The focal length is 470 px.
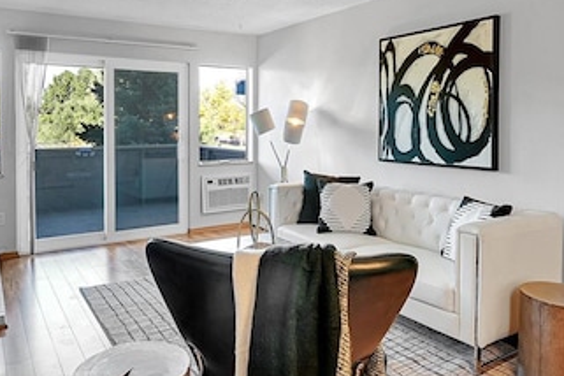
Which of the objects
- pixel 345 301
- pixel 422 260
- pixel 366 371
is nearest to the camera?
pixel 345 301

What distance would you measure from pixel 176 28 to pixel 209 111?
1.09 metres

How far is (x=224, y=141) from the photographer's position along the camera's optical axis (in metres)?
6.06

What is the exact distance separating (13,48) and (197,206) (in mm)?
2696

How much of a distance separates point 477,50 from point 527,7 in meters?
0.41

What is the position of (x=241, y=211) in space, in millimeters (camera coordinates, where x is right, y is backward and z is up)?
(-542, -6187, -279)

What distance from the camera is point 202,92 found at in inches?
228

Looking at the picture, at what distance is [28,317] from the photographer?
3369 mm

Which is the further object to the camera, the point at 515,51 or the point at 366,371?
the point at 515,51

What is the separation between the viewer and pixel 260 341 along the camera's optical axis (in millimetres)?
1361

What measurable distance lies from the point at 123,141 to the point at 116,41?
43.9 inches

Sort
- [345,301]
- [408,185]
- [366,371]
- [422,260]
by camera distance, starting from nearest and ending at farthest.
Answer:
1. [345,301]
2. [366,371]
3. [422,260]
4. [408,185]

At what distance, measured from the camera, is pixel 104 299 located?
367 centimetres

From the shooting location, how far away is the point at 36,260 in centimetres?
467

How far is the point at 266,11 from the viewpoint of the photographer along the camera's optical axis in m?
4.72

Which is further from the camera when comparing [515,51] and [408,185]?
[408,185]

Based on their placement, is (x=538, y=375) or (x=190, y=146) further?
(x=190, y=146)

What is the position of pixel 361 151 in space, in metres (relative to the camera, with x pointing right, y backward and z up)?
(0.75, -4.62, 0.37)

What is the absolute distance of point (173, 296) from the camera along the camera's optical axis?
1529 millimetres

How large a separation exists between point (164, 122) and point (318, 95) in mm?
1862

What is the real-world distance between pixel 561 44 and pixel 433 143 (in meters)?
1.12

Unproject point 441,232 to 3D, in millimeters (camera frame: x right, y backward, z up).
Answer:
(1123, -3471, -297)

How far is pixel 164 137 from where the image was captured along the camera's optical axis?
5.53 meters
